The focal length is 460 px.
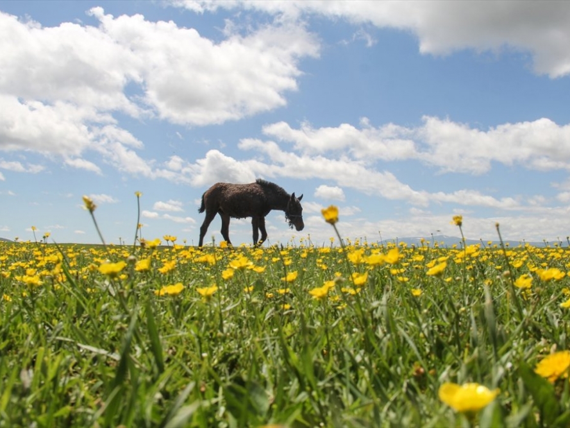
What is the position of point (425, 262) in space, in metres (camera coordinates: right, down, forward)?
(1.51, 0.52, 4.89)

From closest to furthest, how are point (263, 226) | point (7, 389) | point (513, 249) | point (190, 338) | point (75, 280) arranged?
point (7, 389)
point (190, 338)
point (75, 280)
point (513, 249)
point (263, 226)

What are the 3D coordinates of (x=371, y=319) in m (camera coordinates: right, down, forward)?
(0.42, 0.52, 2.24)

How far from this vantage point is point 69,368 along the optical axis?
1923mm

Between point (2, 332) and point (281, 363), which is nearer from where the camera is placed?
point (281, 363)

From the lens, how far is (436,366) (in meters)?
1.75

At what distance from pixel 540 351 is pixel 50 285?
321cm

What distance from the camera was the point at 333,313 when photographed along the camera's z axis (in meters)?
2.78

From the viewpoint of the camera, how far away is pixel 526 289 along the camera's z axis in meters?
2.78

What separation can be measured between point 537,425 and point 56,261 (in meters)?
3.13

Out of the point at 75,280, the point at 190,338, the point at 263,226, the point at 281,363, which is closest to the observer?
the point at 281,363

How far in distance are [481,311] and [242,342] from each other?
1.20 m

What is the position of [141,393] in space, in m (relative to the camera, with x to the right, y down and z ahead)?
(-0.46, 0.58, 1.49)

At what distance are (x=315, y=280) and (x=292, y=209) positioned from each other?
14.7 meters

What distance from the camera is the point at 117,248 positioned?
32.4 ft

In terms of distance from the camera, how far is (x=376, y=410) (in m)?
1.28

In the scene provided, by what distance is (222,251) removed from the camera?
325 inches

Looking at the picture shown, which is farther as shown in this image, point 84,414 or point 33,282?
point 33,282

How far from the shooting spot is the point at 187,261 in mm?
5408

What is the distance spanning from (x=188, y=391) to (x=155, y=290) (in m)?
2.41

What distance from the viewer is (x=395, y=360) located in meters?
1.77

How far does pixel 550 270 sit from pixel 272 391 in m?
1.58

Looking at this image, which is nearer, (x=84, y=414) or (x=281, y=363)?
(x=84, y=414)
